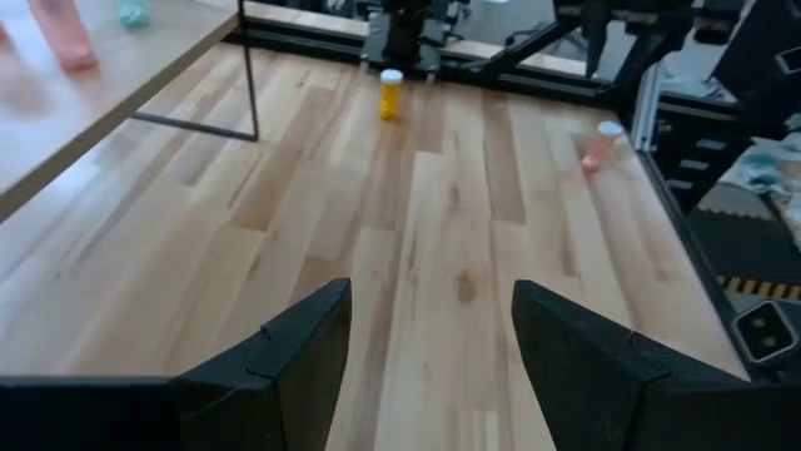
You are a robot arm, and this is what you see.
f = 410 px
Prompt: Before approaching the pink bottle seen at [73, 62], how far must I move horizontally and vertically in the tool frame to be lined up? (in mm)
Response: 236 left, 69 up

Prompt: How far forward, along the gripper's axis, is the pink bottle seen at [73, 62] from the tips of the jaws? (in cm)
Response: 19.9

